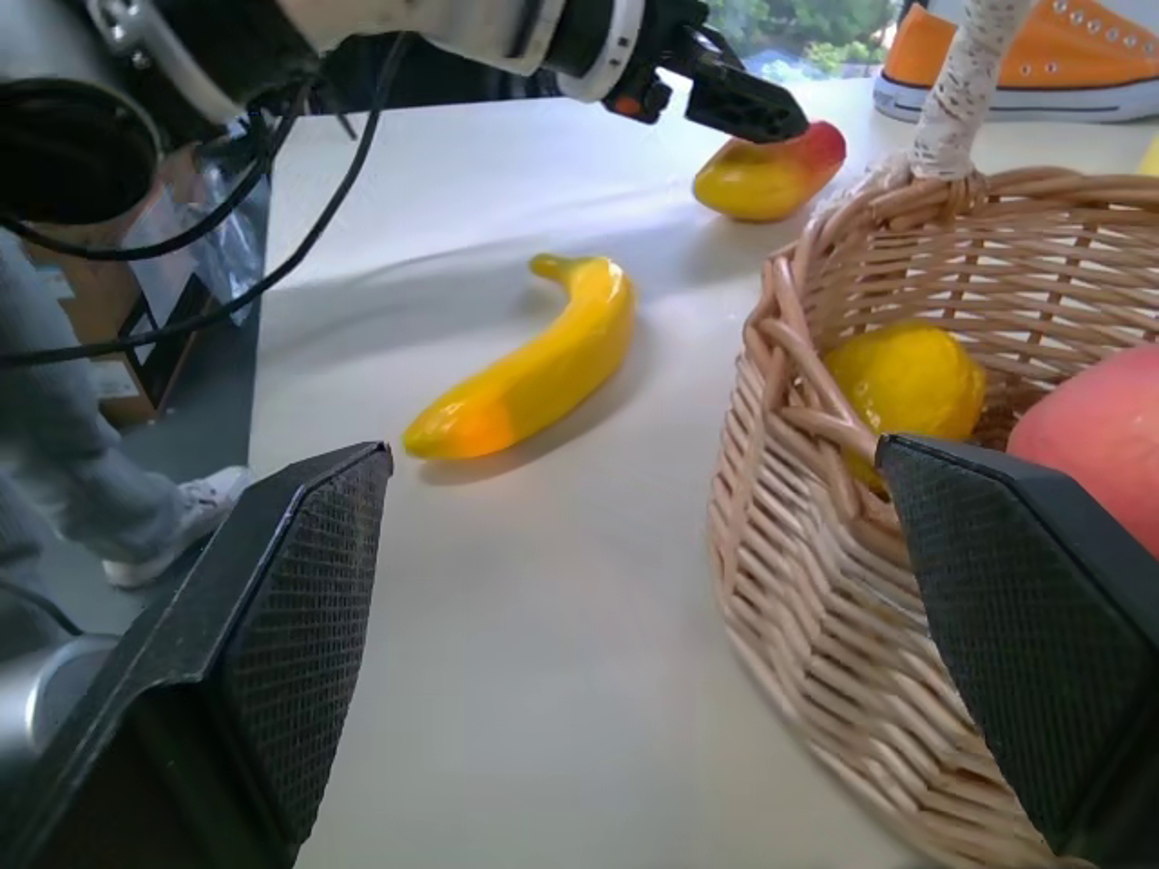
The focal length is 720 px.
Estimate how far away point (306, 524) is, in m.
0.071
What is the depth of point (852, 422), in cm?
14.5
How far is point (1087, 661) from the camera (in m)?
0.062
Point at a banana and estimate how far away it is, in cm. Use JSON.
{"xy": [536, 384], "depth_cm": 27.7}
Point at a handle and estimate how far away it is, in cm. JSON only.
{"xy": [955, 107], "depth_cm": 21.6}
